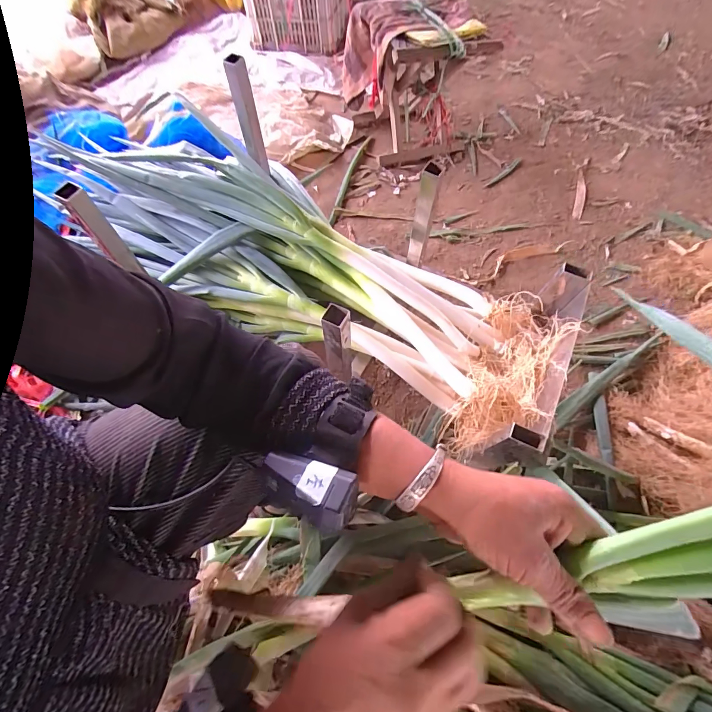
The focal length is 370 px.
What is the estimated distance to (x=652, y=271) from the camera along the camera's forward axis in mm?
1012

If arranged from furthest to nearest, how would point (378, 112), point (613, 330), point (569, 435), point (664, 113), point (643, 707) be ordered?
point (664, 113)
point (378, 112)
point (613, 330)
point (569, 435)
point (643, 707)

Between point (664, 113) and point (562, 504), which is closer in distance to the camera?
point (562, 504)

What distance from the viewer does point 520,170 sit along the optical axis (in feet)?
3.965

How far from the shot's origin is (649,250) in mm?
1036

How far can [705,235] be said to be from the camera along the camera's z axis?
1059 millimetres

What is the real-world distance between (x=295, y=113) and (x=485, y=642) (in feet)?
4.729

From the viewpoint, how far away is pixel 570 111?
1.312 m

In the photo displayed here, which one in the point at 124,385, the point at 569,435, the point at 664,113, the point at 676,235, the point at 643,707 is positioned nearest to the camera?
the point at 124,385

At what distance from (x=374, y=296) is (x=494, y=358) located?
8.71 inches

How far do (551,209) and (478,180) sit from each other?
0.809 ft

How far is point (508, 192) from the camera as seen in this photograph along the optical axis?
1165mm

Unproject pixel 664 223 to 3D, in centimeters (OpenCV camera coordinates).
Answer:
(90.0, -38.7, 107.8)

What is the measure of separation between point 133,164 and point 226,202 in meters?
0.191

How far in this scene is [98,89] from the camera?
124.8 cm

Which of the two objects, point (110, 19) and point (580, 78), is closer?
point (110, 19)

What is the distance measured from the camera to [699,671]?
21.14 inches

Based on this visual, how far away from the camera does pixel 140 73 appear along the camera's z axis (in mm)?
1324

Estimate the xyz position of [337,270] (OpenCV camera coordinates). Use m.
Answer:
(-0.031, -0.148, 0.637)

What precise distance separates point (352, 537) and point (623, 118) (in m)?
1.663

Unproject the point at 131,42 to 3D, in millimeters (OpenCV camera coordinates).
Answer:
(-789, -1099, 1296)

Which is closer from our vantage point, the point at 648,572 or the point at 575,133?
the point at 648,572

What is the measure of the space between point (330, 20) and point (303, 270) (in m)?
1.327
